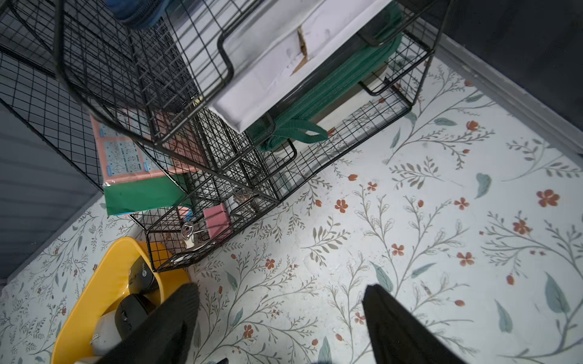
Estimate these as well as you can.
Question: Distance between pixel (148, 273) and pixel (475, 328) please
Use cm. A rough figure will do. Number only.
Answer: 44

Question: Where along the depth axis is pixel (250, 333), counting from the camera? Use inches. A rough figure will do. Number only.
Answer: 11

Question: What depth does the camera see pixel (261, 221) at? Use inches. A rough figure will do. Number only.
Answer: 13

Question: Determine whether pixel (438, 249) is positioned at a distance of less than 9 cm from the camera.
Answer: No

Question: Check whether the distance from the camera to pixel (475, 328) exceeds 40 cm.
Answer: No

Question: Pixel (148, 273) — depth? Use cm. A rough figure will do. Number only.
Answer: 34

